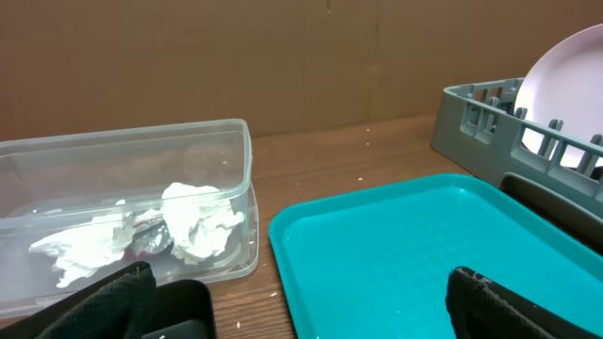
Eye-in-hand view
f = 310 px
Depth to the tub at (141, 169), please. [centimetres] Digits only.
41.9
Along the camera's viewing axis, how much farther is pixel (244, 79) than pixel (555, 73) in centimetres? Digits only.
12.2
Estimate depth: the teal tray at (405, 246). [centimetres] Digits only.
33.6
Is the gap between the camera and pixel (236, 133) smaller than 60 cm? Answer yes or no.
yes
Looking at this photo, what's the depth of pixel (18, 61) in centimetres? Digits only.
46.1
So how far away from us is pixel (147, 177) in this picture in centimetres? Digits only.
42.6
